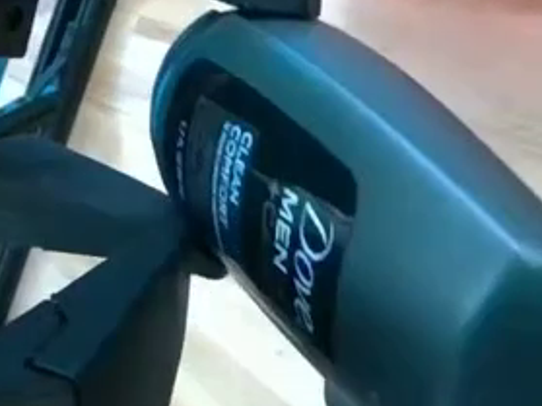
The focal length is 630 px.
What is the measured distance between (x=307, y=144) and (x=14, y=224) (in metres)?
0.058

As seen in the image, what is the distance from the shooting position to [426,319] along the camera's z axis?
64mm

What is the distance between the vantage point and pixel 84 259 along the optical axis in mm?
494

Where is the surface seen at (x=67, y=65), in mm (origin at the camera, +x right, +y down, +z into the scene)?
(-173, -117, 529)

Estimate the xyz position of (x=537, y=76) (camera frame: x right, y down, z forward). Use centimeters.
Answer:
(11.7, -5.5, 27.3)

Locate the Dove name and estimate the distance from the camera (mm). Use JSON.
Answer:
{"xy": [504, 323], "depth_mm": 59}

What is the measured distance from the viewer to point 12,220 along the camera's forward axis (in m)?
0.109

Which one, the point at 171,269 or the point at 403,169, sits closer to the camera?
the point at 403,169

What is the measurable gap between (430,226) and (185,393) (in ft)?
1.137

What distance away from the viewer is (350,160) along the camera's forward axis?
75 mm

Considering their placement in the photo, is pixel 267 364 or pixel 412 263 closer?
pixel 412 263

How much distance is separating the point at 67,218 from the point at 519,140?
0.723 feet

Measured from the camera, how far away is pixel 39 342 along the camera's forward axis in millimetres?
66

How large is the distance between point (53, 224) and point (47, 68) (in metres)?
0.482

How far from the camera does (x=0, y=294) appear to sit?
0.557m

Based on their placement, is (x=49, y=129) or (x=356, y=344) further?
(x=49, y=129)

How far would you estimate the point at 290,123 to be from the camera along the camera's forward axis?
0.273ft

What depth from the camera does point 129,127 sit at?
19.09 inches
